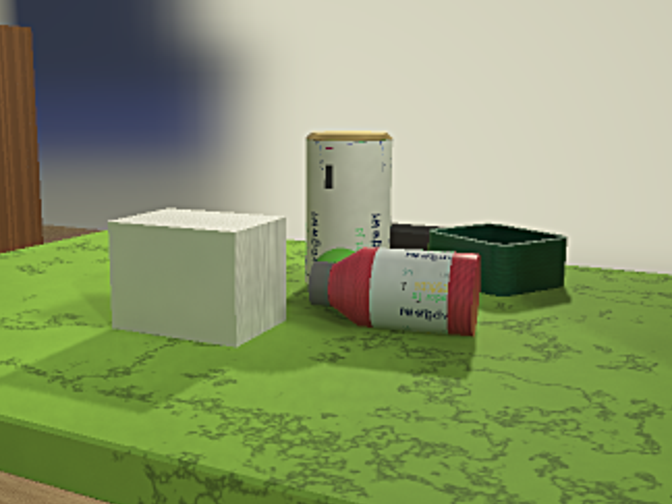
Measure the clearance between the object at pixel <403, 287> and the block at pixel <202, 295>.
About 19 millimetres
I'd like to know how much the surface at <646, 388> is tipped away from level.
About 0 degrees
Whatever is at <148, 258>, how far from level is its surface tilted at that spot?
About 90 degrees
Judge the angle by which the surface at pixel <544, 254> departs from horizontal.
About 89 degrees
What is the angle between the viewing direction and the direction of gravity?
About 79 degrees
